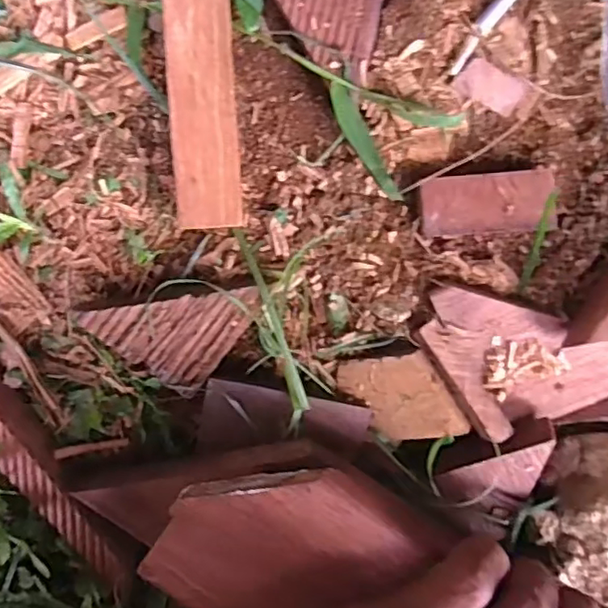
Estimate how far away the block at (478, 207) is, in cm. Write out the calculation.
Edge pixels: (419, 202), (554, 190)
Actual size ~ 7.0 cm
Apparent size = sqrt((554 - 419)**2 + (202 - 190)**2) = 136 px
Focal length ~ 580 px
Depth = focal length * actual size / apparent size = 580 * 7.0 / 136 = 29.9 cm
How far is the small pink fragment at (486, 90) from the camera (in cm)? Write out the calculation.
Edge pixels: (461, 71), (521, 105)
Actual size ~ 3.6 cm
Apparent size = sqrt((521 - 461)**2 + (105 - 71)**2) = 69 px
Depth = focal length * actual size / apparent size = 580 * 3.6 / 69 = 30.3 cm
